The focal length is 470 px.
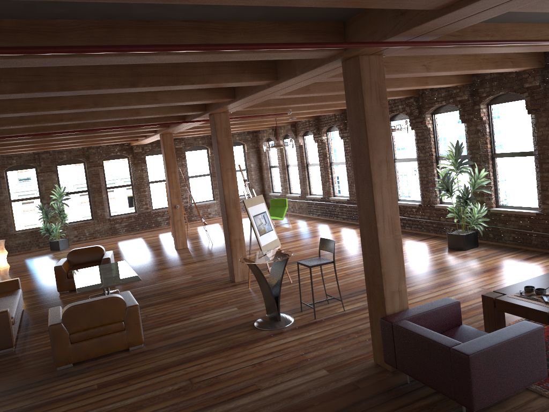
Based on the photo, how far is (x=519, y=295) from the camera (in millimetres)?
4762

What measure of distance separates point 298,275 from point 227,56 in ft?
11.9

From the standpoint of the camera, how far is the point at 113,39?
352 centimetres

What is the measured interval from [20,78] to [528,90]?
7.50 m

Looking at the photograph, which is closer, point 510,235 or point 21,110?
point 21,110

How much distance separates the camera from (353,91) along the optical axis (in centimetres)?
459

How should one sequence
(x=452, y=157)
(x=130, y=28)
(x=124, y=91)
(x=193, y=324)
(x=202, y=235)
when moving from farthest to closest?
(x=202, y=235) → (x=452, y=157) → (x=193, y=324) → (x=124, y=91) → (x=130, y=28)

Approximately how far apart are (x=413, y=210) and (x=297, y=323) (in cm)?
586

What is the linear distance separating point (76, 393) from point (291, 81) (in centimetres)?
418

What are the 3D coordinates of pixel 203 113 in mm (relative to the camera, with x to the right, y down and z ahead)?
(-1279, -1270, 8554)

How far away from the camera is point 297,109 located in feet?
35.4

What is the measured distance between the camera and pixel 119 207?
16785 millimetres

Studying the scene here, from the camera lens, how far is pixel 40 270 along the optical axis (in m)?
12.1

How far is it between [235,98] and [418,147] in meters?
5.32

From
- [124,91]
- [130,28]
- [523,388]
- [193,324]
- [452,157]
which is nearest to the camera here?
[130,28]

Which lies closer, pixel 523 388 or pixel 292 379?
pixel 523 388

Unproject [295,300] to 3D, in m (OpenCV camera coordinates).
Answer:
(0.31, 1.77, 7.25)

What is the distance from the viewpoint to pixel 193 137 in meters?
17.7

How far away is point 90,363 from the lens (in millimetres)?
5767

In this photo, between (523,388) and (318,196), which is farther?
(318,196)

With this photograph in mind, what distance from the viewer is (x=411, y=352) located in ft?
13.6

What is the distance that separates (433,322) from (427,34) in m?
2.66

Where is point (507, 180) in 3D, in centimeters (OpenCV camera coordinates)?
(439, -7, 892)
